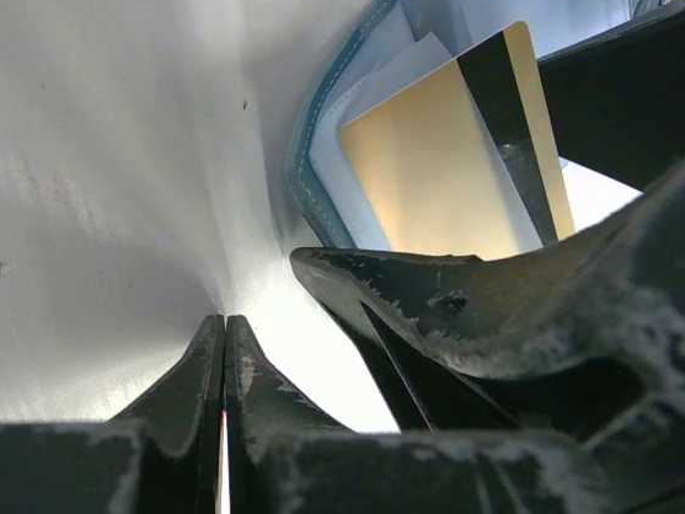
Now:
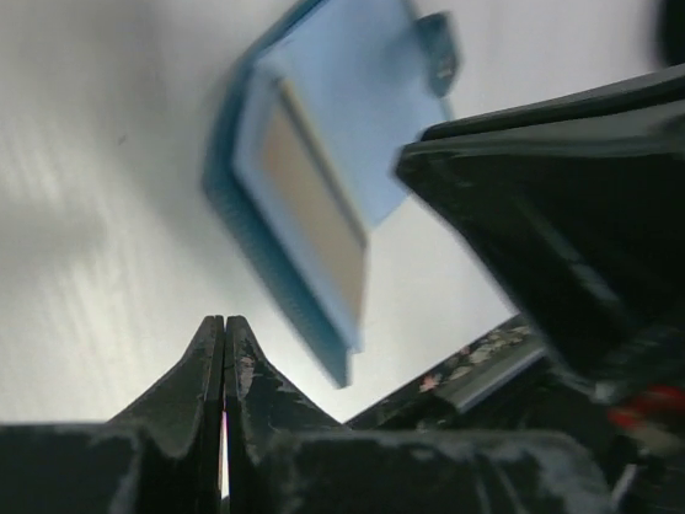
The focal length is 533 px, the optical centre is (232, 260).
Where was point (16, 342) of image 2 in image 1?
[105, 370]
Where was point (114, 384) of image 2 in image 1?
hidden
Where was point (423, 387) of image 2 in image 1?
hidden
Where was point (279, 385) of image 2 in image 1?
on the gripper
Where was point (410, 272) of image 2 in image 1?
hidden
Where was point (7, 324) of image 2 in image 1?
[96, 347]
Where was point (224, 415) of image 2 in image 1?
on the gripper
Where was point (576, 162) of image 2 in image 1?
moved
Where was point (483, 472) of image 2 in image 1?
on the gripper
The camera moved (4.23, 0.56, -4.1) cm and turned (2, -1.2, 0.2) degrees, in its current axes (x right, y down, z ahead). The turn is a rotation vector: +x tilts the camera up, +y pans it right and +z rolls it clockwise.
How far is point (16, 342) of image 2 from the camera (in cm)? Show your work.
In image 1: (105, 370)
Lens distortion: small
Without the rotation = (105, 370) rotated by (-2, 1.2, -0.2) degrees = (116, 389)
Shift in x = 116 - 16 = 100 px
Pixels from centre = 116 - 232 = -116 px
Depth = (focal length * move right - pixels from centre * move ahead) / shift = (533 * 4.23 - (-116) * (-4.1)) / 100 = (2254.59 - 475.6) / 100 = 1778.99 / 100 = 17.8 cm
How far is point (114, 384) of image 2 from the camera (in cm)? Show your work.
In image 1: hidden, so can't triangulate
Depth: about 20.1 cm
